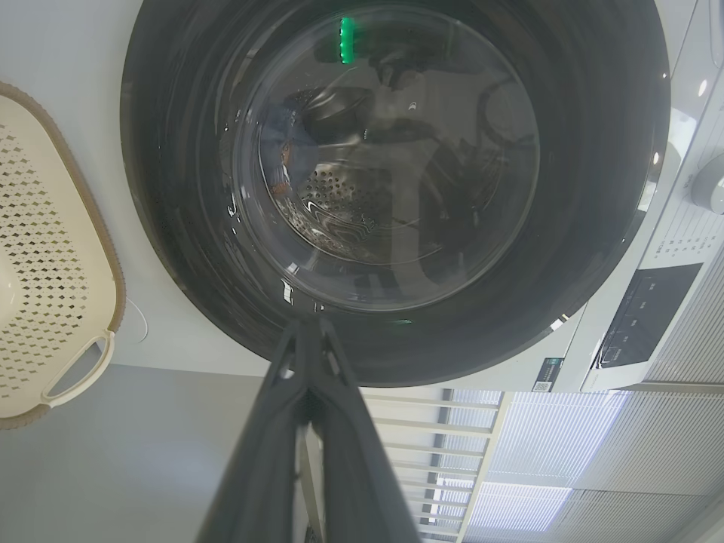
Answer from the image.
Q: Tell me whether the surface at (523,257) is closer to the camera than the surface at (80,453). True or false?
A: True.
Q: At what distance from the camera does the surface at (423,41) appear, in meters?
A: 0.307
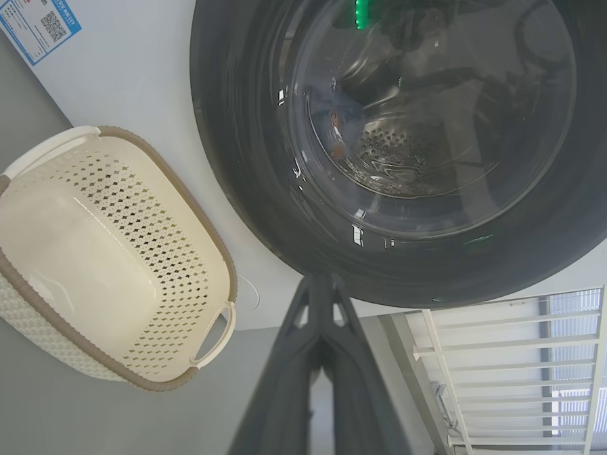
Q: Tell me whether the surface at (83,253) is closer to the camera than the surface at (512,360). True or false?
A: True.
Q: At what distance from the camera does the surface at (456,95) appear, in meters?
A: 0.332
